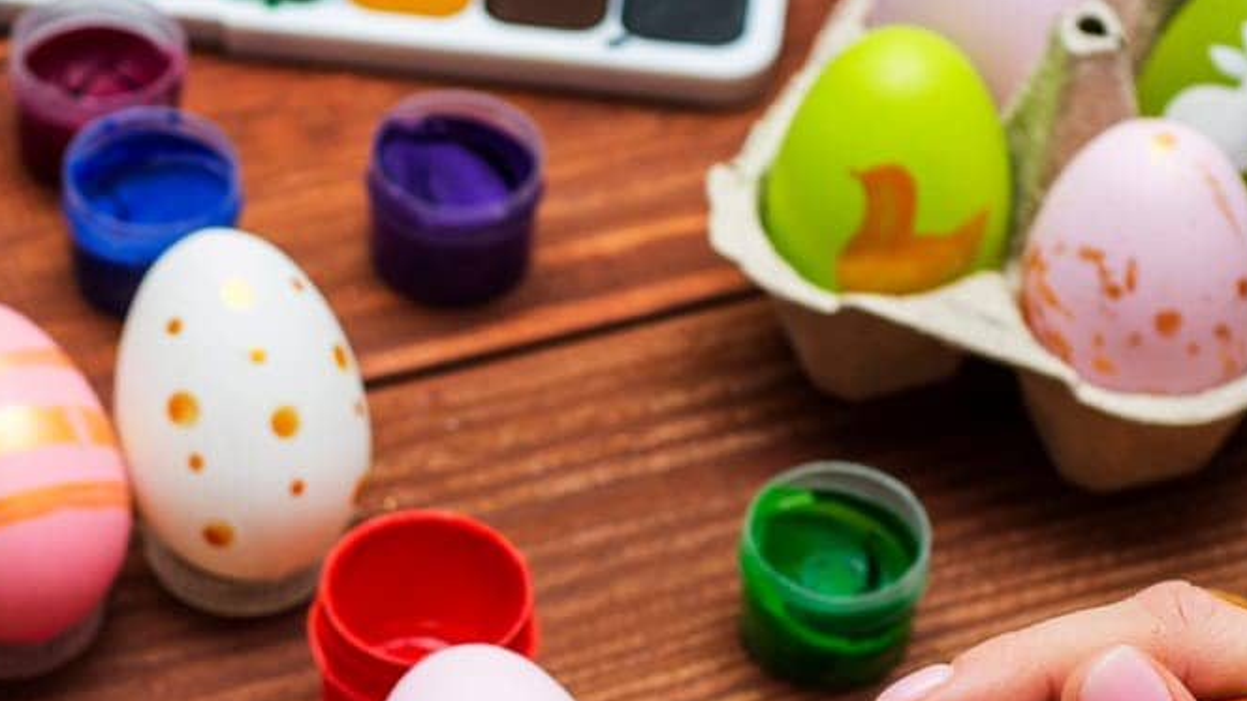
### How wide is the white egg with orange dots at (241, 421) from the gripper's point of view in millimetres?
approximately 39 mm

### What size is the white egg with orange dots at (241, 421) along its longest edge in millimetres?
approximately 60 mm

